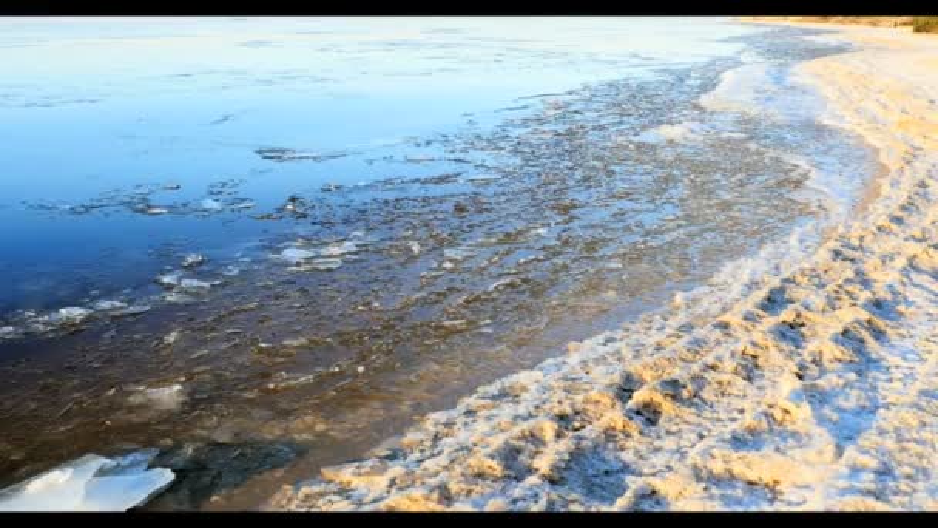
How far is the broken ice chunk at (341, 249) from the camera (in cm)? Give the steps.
Opposite edges: (319, 252), (357, 245)
Real size ≈ 40.6 cm
Size in pixels = √((357 - 319)² + (252 - 245)²) = 39 px
Focal length ≈ 730 px
Depth = focal length × real size / size in pixels = 730 × 40.6 / 39 = 759.9 cm
